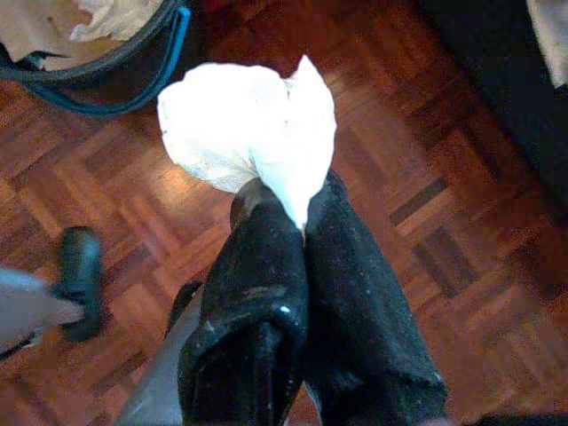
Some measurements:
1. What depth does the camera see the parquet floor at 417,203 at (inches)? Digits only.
24.4
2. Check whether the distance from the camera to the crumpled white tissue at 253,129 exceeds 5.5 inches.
no
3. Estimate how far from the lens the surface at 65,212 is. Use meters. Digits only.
0.597
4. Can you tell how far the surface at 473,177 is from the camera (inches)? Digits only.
24.3
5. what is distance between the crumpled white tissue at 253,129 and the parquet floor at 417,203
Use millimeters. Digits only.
594
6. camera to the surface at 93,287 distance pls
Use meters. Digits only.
0.593
